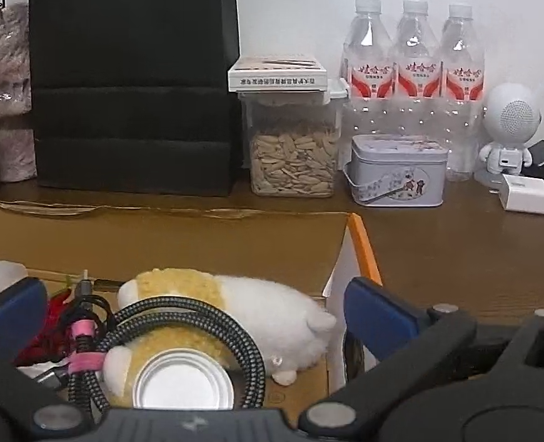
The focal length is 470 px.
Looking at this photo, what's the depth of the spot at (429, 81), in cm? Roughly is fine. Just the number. 53
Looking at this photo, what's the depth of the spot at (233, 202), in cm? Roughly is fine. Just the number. 52
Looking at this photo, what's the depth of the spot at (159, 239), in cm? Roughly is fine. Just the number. 32
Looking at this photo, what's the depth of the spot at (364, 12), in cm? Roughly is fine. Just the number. 52
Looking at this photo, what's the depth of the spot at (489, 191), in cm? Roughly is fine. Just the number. 54
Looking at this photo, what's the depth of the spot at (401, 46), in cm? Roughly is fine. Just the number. 54
